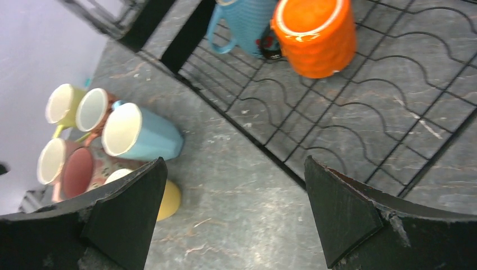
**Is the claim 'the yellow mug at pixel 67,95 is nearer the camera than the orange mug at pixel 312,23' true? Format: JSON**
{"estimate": "no"}

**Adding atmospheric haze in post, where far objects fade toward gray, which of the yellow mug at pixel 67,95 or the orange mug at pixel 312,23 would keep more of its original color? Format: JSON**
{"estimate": "the orange mug"}

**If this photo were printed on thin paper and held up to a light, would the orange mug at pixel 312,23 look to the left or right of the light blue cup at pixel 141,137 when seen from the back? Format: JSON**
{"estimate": "left"}

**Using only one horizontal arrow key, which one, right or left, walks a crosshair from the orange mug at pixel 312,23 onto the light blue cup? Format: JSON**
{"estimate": "left"}

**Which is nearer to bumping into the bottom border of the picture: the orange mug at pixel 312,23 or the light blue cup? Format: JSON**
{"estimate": "the light blue cup"}

